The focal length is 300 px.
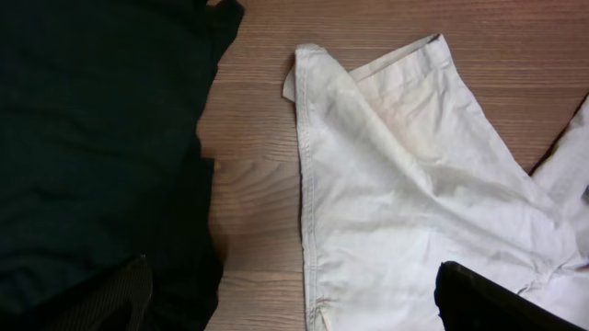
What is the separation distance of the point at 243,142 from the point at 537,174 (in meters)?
0.354

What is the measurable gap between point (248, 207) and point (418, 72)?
253 millimetres

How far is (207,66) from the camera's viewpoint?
31.9 centimetres

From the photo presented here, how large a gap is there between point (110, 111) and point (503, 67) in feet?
1.469

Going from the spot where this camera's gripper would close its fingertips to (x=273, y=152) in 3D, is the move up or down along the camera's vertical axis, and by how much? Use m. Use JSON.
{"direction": "up", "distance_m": 0.051}

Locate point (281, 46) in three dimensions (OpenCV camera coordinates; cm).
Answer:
(-1.7, -13.8, 34.2)

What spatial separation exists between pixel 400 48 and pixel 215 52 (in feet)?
0.697

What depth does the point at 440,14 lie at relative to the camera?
1.158 feet

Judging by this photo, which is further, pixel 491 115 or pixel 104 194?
pixel 491 115

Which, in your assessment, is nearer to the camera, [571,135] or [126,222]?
[126,222]

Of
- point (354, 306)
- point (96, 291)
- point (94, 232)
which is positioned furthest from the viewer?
point (354, 306)

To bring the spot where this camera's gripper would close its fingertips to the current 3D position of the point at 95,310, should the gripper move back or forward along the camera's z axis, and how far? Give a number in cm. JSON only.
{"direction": "back", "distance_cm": 2.6}

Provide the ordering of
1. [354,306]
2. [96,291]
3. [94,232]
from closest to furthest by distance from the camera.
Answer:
[96,291], [94,232], [354,306]

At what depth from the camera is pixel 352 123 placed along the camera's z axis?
34.5cm

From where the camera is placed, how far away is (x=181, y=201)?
0.313 meters

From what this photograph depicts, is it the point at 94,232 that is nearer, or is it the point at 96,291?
the point at 96,291

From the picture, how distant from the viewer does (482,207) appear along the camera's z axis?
35.3 centimetres

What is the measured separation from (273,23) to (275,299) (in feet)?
1.035

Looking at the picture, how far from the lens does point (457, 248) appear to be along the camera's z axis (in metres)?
0.351

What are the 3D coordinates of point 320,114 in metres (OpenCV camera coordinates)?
(0.029, -0.060, 0.343)

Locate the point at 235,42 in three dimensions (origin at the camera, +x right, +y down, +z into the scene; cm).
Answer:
(-6.9, -14.2, 33.9)

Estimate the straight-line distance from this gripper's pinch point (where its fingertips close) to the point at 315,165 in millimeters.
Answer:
251

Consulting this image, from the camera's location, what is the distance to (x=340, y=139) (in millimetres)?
344

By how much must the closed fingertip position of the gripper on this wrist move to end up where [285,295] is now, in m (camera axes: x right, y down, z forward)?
(-0.010, 0.113, 0.244)

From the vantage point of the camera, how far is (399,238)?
13.66 inches

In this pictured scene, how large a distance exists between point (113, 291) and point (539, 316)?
0.322 feet

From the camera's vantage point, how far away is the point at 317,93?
343mm
